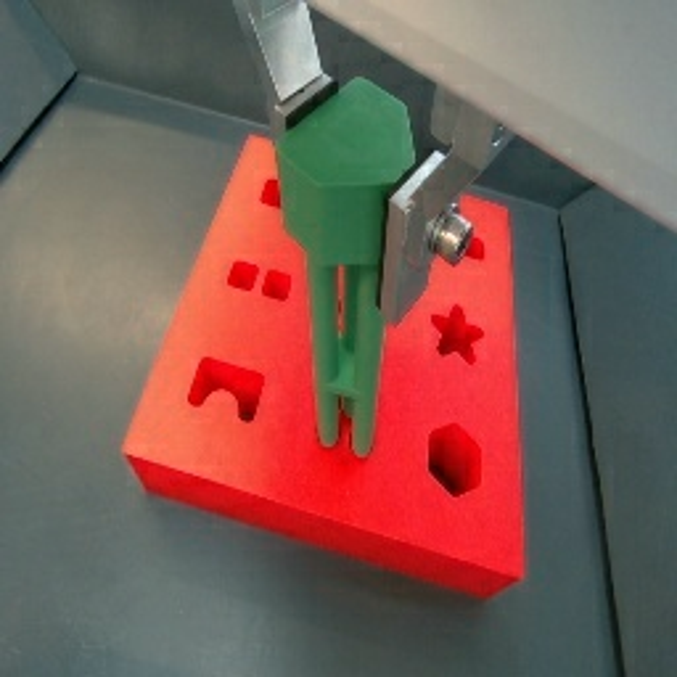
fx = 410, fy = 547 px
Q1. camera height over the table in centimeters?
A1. The lens's height over the table is 27.6 centimeters.

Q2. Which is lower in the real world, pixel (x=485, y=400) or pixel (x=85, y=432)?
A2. The one that's lower is pixel (x=85, y=432).

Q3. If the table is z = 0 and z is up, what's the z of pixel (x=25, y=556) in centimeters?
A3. Relative to the table, the height of pixel (x=25, y=556) is 0.0 centimeters.

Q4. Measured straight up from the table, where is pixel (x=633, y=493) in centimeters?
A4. Relative to the table, the height of pixel (x=633, y=493) is 2.3 centimeters.

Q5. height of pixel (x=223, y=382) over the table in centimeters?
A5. Pixel (x=223, y=382) is 3.1 centimeters above the table.

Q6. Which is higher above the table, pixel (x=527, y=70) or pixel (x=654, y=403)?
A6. The one that's higher is pixel (x=527, y=70).

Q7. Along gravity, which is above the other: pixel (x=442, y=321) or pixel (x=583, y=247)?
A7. Of pixel (x=442, y=321) and pixel (x=583, y=247), pixel (x=442, y=321) is higher.

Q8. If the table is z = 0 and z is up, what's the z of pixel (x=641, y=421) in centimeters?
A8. Measured up from the table, pixel (x=641, y=421) is at 3.6 centimeters.

